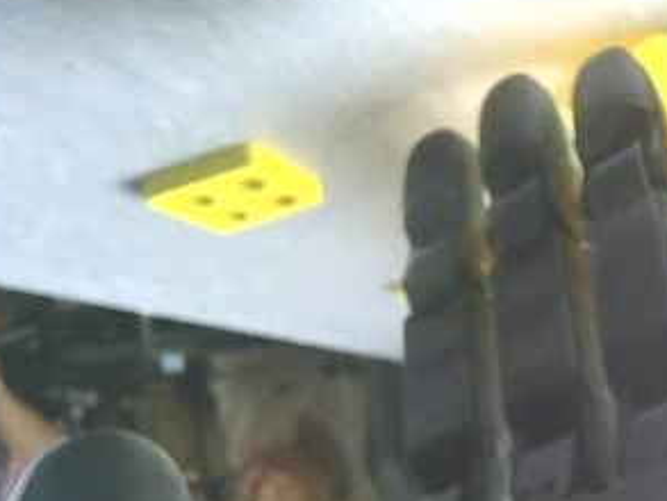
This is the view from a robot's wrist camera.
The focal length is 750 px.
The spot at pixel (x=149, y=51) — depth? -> ~0.195 metres
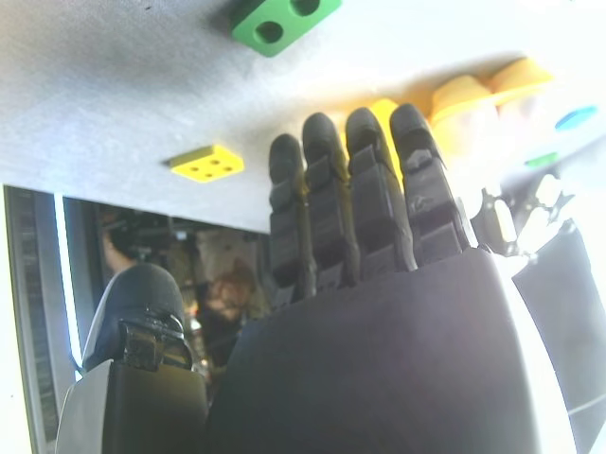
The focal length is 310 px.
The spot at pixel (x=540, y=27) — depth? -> ~0.181 metres
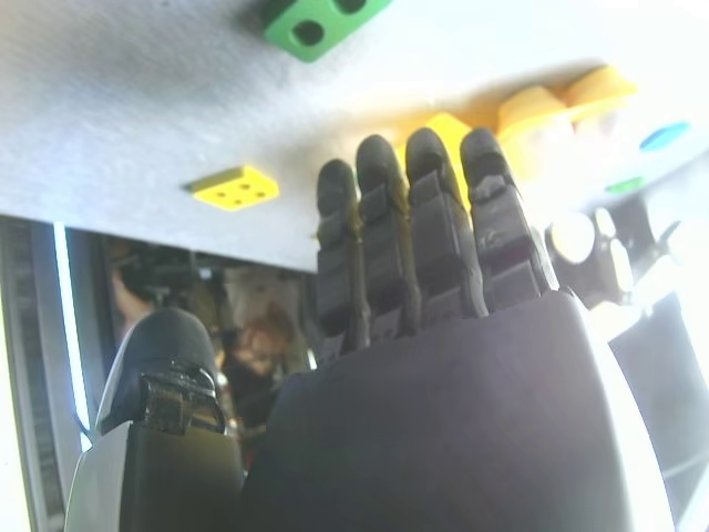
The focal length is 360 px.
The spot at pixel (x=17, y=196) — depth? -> ~0.186 metres
